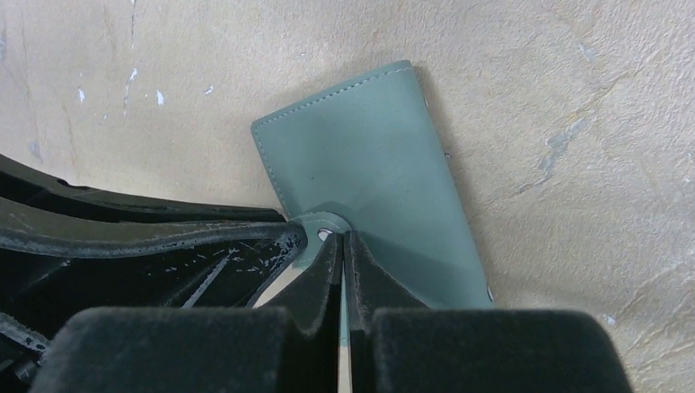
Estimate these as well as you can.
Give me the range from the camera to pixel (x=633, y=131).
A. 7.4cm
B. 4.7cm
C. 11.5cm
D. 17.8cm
C
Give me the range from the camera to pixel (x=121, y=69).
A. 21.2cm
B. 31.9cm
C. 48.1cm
A
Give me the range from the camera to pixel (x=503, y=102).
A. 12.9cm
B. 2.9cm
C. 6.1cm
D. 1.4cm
A
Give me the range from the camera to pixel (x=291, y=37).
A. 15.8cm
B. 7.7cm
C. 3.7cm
A
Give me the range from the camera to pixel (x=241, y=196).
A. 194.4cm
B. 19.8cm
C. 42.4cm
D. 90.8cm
B
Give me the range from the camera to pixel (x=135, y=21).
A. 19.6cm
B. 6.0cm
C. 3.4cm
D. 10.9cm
A
